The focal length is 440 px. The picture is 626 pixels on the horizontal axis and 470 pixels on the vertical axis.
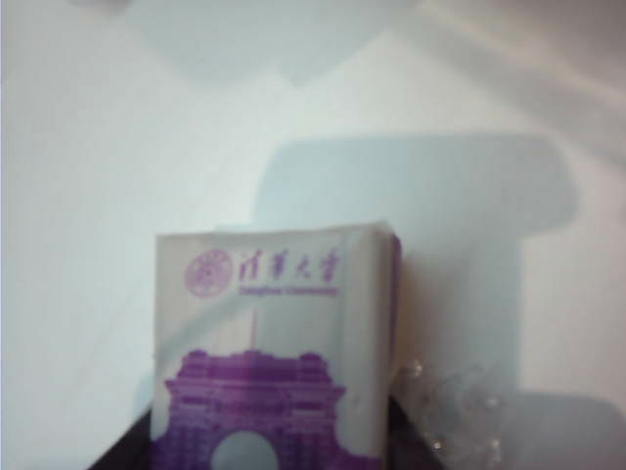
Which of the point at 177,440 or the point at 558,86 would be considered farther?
the point at 558,86

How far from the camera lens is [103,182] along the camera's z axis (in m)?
0.140

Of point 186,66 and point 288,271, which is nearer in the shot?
point 288,271

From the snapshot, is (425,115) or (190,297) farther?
(425,115)

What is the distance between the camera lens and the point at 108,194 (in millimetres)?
139

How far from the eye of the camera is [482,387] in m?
0.107

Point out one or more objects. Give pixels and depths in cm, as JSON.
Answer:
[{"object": "white table", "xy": [88, 175], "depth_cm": 14.2}]

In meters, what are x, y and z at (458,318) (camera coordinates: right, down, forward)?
(0.034, 0.021, 0.112)

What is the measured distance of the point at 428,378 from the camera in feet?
0.361

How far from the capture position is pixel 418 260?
116 mm

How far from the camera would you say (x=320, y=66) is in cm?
13.4

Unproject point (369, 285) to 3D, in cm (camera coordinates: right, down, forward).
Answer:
(0.8, 0.8, 7.3)

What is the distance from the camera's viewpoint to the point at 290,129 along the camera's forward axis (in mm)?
131

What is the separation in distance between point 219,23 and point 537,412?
0.143 meters

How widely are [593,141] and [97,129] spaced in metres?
0.146

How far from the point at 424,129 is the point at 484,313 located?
0.052m

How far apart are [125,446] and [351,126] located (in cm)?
9.5

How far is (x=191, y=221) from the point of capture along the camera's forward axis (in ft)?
0.431
